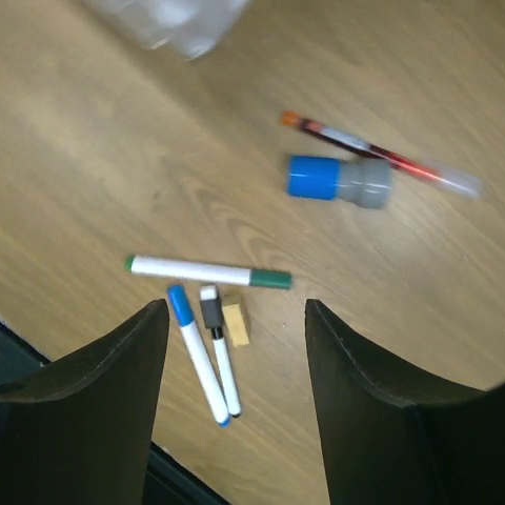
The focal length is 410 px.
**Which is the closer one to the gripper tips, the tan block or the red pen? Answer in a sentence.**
The tan block is the nearer one.

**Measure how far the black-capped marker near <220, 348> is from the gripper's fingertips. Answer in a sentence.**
It's 17.6cm.

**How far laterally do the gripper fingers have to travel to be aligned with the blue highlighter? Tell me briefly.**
Around 6.2cm to the right.

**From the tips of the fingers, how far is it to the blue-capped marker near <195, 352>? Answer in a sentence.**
Distance is 18.2cm.

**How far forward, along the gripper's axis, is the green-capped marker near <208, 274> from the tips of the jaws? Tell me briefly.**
10.3cm along the approach axis.

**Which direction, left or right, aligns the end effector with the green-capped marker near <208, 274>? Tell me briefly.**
Confirmed: left.

